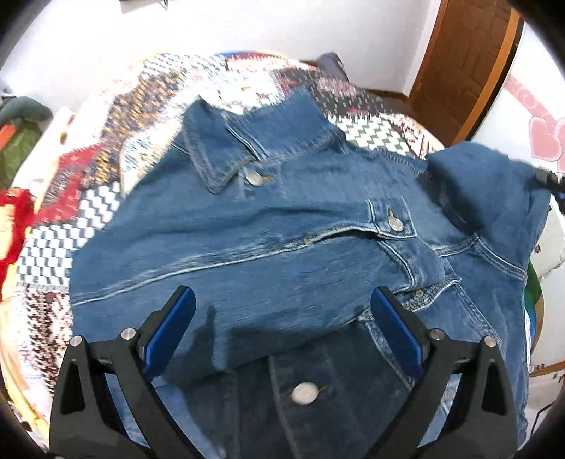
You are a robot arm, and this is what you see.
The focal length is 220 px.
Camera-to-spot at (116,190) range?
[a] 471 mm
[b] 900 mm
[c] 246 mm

[c] 246 mm

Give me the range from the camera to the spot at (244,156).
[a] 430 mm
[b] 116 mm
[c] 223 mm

[c] 223 mm

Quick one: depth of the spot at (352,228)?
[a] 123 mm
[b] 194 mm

[b] 194 mm

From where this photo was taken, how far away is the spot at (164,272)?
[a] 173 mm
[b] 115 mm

[a] 173 mm

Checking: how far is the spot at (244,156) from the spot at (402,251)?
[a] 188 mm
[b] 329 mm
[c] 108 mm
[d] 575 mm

[a] 188 mm

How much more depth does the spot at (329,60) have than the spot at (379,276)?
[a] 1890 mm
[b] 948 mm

[b] 948 mm

